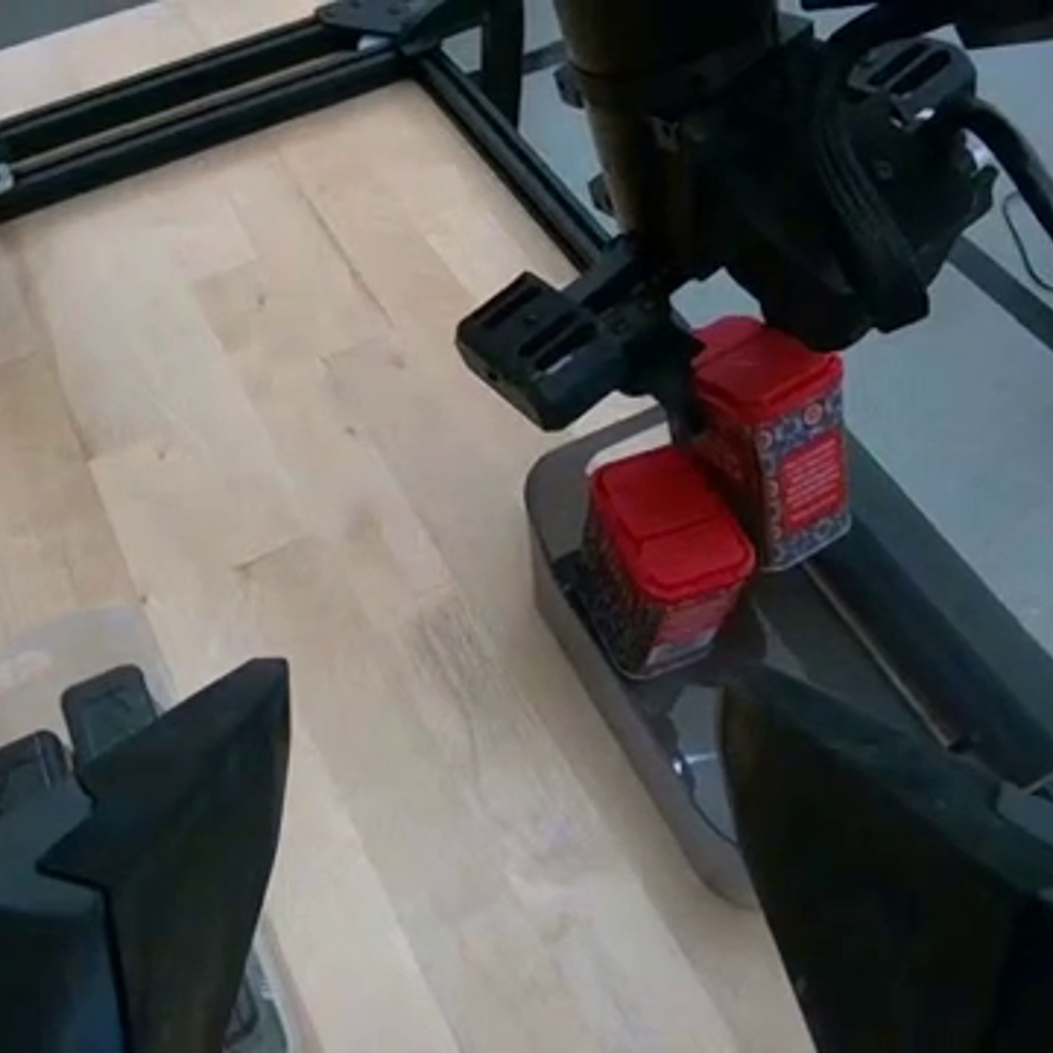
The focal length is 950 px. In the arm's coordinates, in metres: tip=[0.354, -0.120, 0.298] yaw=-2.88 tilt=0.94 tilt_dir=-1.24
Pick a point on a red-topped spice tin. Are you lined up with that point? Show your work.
Red-topped spice tin: pixel (770, 384)
Where the gripper would land if it went straight down: (520, 1007)
Offset right in the picture ≈ 0.097 m
Offset up in the picture ≈ 0.177 m
Picture right, in the arm's axes = (cos(yaw), sin(yaw)) = (cos(-2.88), sin(-2.88)) = (-0.966, -0.259)
Picture up, in the arm's axes = (-sin(yaw), cos(yaw)) = (0.259, -0.966)
Move = offset right * picture right + offset up * picture up = 0.097 * (-0.966, -0.259) + 0.177 * (0.259, -0.966) = (-0.048, -0.196) m
New position = tip + move = (0.354, -0.120) + (-0.048, -0.196) = (0.306, -0.316) m
Length of the move = sqrt((-0.048)^2 + (-0.196)^2) = 0.202 m
Lined up (within 0.02 m)? 0.202 >= 0.02, so no
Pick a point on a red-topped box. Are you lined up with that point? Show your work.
Red-topped box: pixel (665, 542)
Where the gripper would land if it went straight down: (520, 1007)
Offset right in the picture ≈ 0.065 m
Offset up in the picture ≈ 0.152 m
Picture right, in the arm's axes = (cos(yaw), sin(yaw)) = (cos(-2.88), sin(-2.88)) = (-0.966, -0.259)
Picture up, in the arm's axes = (-sin(yaw), cos(yaw)) = (0.259, -0.966)
Move = offset right * picture right + offset up * picture up = 0.065 * (-0.966, -0.259) + 0.152 * (0.259, -0.966) = (-0.023, -0.164) m
New position = tip + move = (0.354, -0.120) + (-0.023, -0.164) = (0.331, -0.284) m
Length of the move = sqrt((-0.023)^2 + (-0.164)^2) = 0.166 m
Lined up (within 0.02 m)? 0.166 >= 0.02, so no
